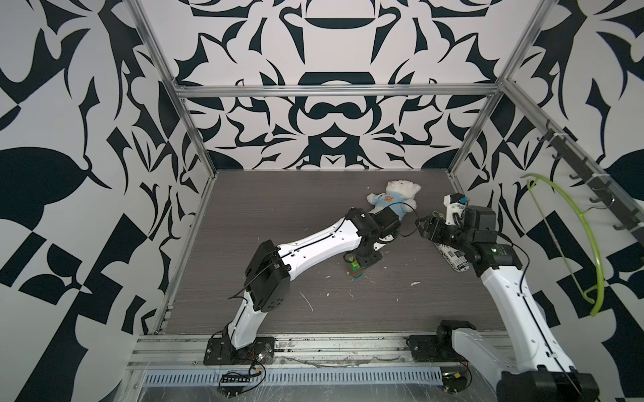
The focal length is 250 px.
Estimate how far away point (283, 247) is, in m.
0.504
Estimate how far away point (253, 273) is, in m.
0.523
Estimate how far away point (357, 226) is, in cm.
56.4
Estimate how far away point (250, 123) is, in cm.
107.0
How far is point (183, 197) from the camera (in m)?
0.997
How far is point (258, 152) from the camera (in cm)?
118.1
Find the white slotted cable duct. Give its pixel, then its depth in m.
(392, 375), 0.720 m
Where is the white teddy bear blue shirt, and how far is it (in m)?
(398, 197), 1.014 m
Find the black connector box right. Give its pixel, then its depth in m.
(452, 380), 0.730 m
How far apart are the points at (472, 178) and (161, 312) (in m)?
1.318
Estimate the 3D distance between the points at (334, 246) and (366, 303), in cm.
43.0
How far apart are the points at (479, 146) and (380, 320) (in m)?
0.824
